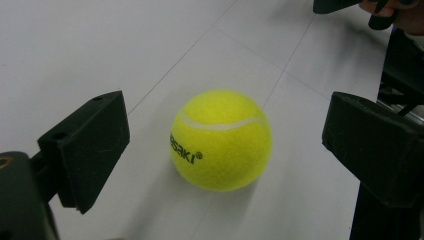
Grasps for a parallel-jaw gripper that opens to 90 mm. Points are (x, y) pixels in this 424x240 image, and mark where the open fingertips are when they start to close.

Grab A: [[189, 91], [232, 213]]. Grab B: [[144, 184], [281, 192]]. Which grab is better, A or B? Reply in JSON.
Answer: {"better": "A", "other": "slips"}

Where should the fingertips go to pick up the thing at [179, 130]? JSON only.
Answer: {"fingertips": [[166, 105], [270, 186]]}

